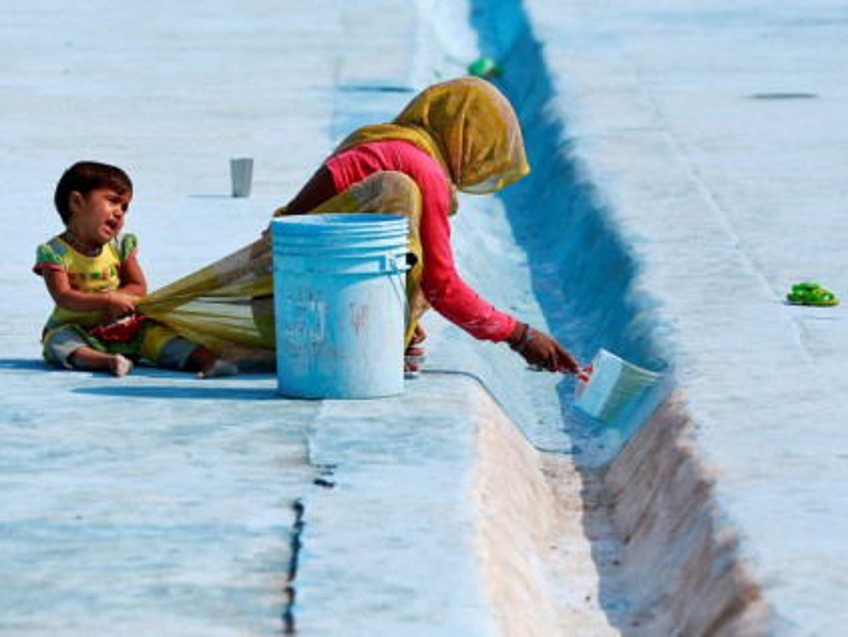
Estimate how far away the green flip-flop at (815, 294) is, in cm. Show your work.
Edges: (785, 295), (838, 299)
True size ≈ 17.8 cm
Apparent size = √((838 − 785)² + (299 − 295)²) = 53 px
Focal length ≈ 5220 px
Distance = focal length × true size ÷ apparent size = 5220 × 17.8 ÷ 53 = 1753.1 cm
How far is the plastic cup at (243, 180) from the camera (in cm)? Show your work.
Edges: (241, 157), (241, 198)
True size ≈ 16.8 cm
Apparent size = 198 − 157 = 41 px
Distance = focal length × true size ÷ apparent size = 5220 × 16.8 ÷ 41 = 2138.9 cm
